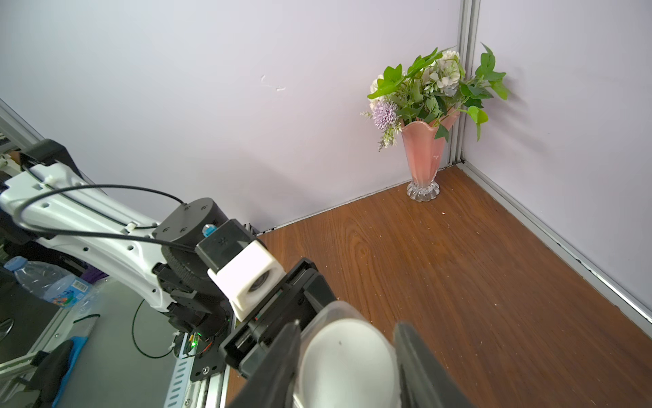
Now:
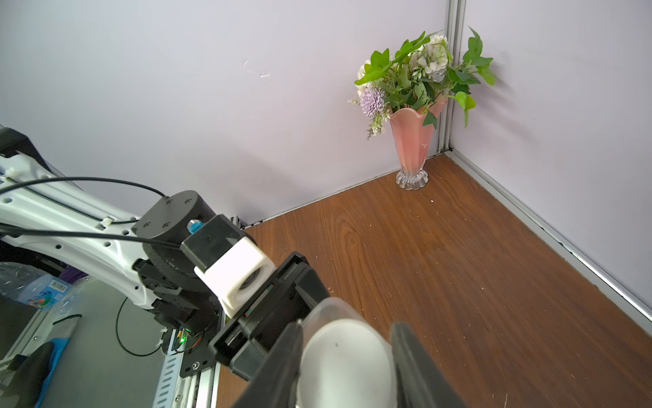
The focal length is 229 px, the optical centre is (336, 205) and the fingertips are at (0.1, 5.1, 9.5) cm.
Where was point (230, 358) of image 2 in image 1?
[239, 361]
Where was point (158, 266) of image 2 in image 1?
[175, 269]
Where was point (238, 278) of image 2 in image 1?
[248, 279]
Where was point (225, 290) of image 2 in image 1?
[235, 291]
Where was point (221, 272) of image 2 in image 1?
[232, 273]
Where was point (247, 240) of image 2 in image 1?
[257, 244]
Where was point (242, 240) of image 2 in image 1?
[252, 243]
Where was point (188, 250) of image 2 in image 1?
[202, 252]
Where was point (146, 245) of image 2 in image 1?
[164, 248]
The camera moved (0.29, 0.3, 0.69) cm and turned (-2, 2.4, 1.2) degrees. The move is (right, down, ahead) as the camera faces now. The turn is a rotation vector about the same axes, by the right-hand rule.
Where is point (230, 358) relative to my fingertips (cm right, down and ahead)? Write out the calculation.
Same point in image 1: (239, 361)
Lens distortion: small
Corrected for the turn = (239, 361) rotated by (2, -2.4, -1.2) degrees = (233, 354)
Parallax in y = 354 − 358 = -4 px, too small to triangulate
Depth ≈ 17.7 cm
Right of the camera ≈ -8.3 cm
Down from the camera ≈ 11.1 cm
Offset = (right, down, depth) − fingertips = (-8.3, 11.1, 17.7) − (0.1, 5.1, 9.5) = (-8.4, 6.0, 8.2) cm
Would closing now pinch that exact spot? no
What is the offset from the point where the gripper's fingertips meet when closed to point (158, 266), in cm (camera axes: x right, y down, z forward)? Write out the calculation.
Same point in image 1: (175, 269)
Lens distortion: small
Corrected for the turn = (175, 269) rotated by (2, -2.4, -1.2) degrees = (163, 266)
Parallax in x = 163 − 158 = 5 px, too small to triangulate
Depth ≈ 25.4 cm
Right of the camera ≈ -19.9 cm
Down from the camera ≈ 6.3 cm
Offset = (right, down, depth) − fingertips = (-19.9, 6.3, 25.4) − (0.1, 5.1, 9.5) = (-20.0, 1.2, 15.9) cm
Would closing now pinch that exact spot? no
